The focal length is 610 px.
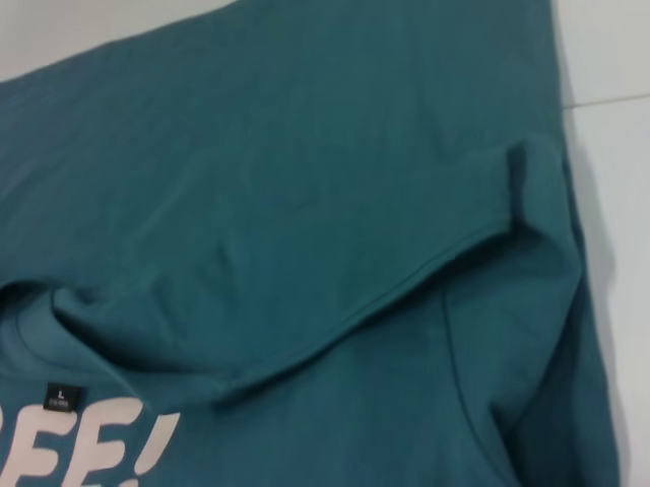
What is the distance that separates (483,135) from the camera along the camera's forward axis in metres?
0.309

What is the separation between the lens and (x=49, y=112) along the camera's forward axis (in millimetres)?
505

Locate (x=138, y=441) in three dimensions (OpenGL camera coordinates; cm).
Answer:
(-8.6, -8.8, -27.8)

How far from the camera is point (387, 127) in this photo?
13.40 inches

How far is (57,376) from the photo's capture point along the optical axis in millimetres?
319

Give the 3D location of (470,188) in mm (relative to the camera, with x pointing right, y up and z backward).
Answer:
(65, 27, -289)

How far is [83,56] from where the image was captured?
21.32 inches

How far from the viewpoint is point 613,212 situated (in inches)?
10.20

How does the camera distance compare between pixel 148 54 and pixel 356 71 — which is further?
pixel 148 54

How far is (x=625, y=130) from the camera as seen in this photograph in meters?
0.281

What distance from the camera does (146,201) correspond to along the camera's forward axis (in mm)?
384

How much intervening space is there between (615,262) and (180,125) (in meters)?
0.292

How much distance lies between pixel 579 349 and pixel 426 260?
7.4 cm

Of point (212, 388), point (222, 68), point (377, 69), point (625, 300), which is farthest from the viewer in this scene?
point (222, 68)

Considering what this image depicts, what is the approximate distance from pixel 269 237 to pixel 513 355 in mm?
143

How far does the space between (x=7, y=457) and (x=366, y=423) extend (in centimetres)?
18.4

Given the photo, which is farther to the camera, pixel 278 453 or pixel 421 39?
pixel 421 39

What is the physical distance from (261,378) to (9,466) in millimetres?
134

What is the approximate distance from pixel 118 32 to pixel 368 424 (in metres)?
0.455

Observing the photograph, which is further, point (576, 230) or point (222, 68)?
point (222, 68)

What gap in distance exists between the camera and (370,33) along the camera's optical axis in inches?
15.71

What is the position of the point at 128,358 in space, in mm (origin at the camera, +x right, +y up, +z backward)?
(-102, -57, -311)

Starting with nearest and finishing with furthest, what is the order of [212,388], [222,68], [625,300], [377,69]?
[625,300] → [212,388] → [377,69] → [222,68]
